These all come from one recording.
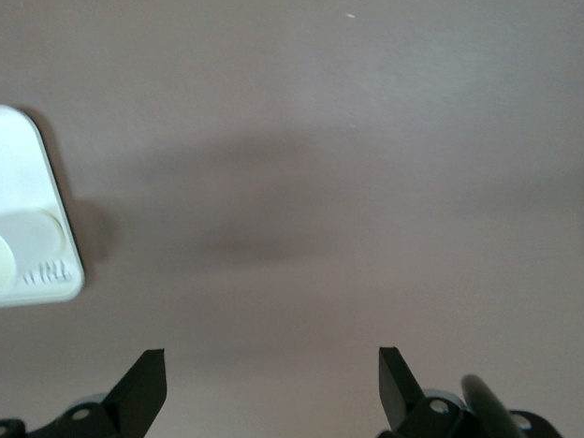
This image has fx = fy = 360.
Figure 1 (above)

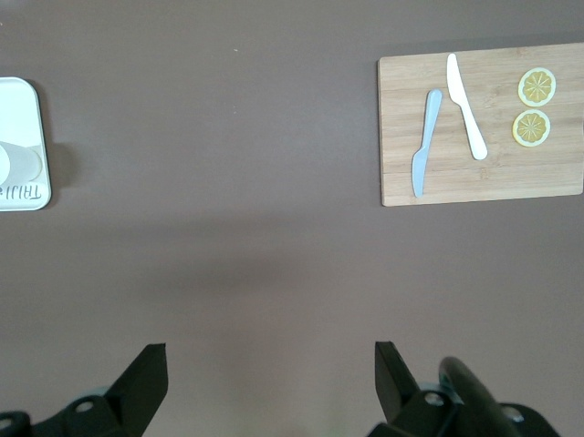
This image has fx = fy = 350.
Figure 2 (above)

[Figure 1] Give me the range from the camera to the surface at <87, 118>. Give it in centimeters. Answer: 37.9 centimeters.
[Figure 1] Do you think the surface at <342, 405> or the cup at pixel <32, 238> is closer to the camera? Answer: The cup at pixel <32, 238>.
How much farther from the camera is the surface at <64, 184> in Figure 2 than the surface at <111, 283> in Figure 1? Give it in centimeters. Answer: 17.8 centimeters.
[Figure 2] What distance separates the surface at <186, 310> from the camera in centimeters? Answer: 63.7 centimeters.
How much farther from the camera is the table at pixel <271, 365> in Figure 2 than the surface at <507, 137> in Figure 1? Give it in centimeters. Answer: 30.2 centimeters.
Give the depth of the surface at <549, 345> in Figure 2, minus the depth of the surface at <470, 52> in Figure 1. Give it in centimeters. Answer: 30.5 centimeters.
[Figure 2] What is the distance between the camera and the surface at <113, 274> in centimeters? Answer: 62.9 centimeters.
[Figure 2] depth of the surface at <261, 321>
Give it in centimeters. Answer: 63.7 centimeters.
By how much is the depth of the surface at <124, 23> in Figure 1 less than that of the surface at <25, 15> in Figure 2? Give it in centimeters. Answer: 21.6 centimeters.
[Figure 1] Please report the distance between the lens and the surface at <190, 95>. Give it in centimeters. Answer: 36.3 centimeters.
